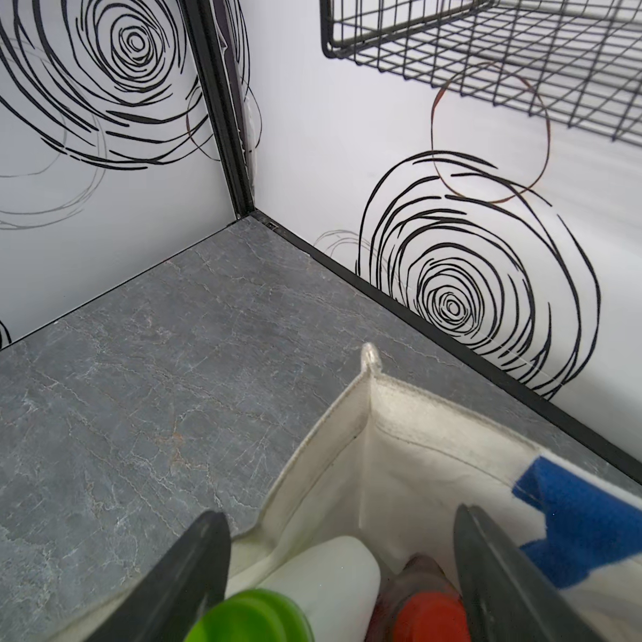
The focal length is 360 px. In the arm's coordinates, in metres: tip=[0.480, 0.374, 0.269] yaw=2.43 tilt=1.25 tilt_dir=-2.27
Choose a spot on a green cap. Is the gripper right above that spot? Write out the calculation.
Green cap: at (252, 617)
Where the gripper would land: (350, 641)
Gap right in the image ≈ -0.024 m
Gap up in the image ≈ -0.017 m (measured parallel to the ground, though from here the point appears above the landing spot)
Image right, in the arm's axes = (cos(yaw), sin(yaw)) = (cos(2.43), sin(2.43)) = (-0.757, 0.653)
Image up, in the arm's axes = (-sin(yaw), cos(yaw)) = (-0.653, -0.757)
Move = gap right × image right + gap up × image up = -0.024 × (-0.757, 0.653) + (-0.017) × (-0.653, -0.757) = (0.029, -0.003) m
Target = tip + move = (0.480, 0.374) + (0.029, -0.003) = (0.509, 0.371) m
Length of the move = √(0.029² + (-0.003)²) = 0.029 m
Lined up (within 0.02 m)? 0.029 ≥ 0.02, so no
